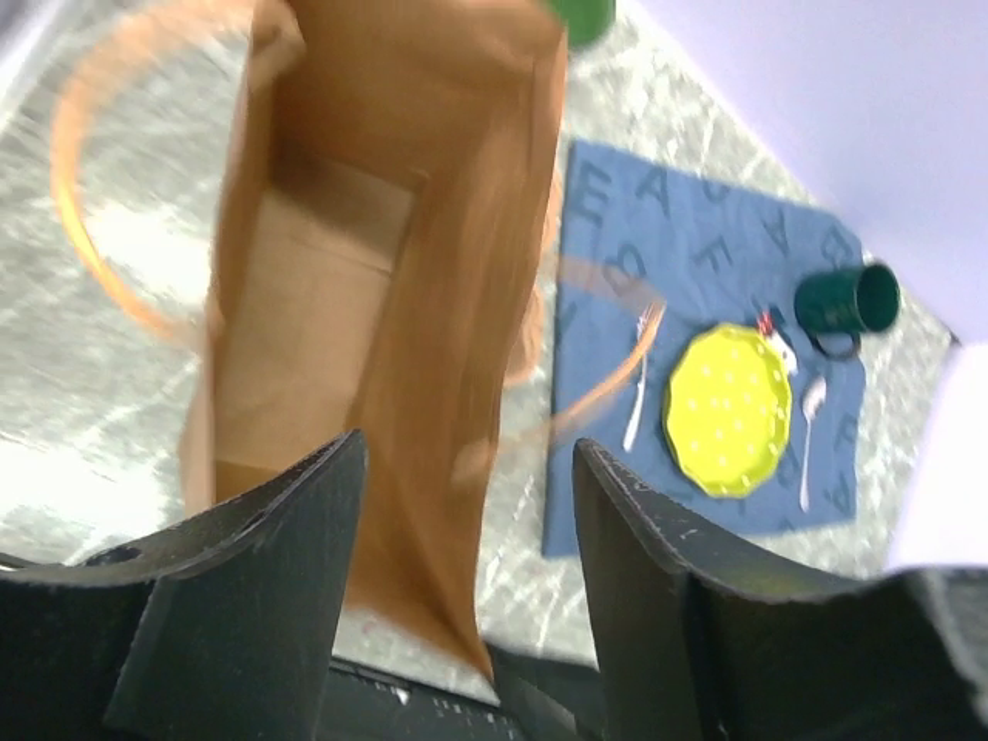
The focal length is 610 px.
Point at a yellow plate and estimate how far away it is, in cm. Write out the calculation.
Location: (729, 394)
Opposite edges: (722, 496), (734, 324)
Size in the image = √((734 − 722)² + (496 − 324)²) = 172 px
True size ≈ 19.8 cm
Depth = focal length × true size / size in the image = 610 × 19.8 / 172 = 70.2 cm
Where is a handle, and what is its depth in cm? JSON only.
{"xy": [156, 31], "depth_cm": 45.5}
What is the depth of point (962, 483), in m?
0.86
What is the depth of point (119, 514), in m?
0.45
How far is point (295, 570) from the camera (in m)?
0.10
